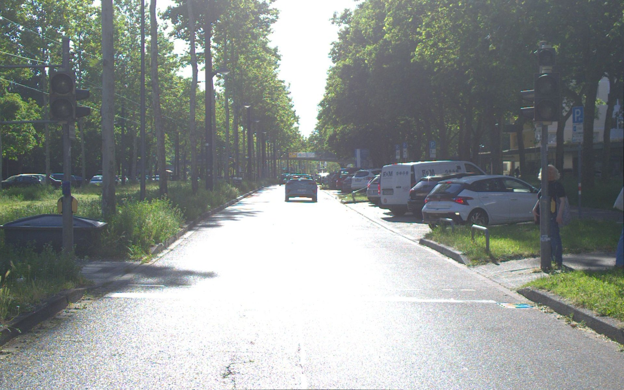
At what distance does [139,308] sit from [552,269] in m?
7.39

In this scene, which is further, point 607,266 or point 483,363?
point 607,266

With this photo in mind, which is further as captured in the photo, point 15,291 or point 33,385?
point 15,291

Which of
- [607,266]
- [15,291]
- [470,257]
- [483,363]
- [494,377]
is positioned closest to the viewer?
[494,377]

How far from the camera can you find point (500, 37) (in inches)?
1487

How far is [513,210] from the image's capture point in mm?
28731

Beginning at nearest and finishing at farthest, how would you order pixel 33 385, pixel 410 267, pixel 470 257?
pixel 33 385 < pixel 410 267 < pixel 470 257

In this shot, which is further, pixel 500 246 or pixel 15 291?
pixel 500 246

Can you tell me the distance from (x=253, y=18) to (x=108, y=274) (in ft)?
142

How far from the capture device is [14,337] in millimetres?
9754

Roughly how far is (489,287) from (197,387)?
326 inches

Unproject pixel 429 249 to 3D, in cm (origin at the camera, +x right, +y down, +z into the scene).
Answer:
(242, 119, 2258)

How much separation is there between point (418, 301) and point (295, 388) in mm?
5802

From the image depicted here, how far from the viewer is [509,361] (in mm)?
9300

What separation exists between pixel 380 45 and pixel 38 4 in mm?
24647

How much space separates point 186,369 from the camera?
8.75 meters

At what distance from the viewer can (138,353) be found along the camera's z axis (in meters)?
9.36

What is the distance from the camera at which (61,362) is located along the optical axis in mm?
8815

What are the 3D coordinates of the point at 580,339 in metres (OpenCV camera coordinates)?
(2.57, 1.40, 10.56)

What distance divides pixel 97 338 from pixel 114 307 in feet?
7.46

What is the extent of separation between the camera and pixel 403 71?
69340 millimetres

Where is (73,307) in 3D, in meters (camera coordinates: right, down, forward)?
(-2.61, 1.28, 12.31)

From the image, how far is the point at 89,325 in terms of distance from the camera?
1095cm
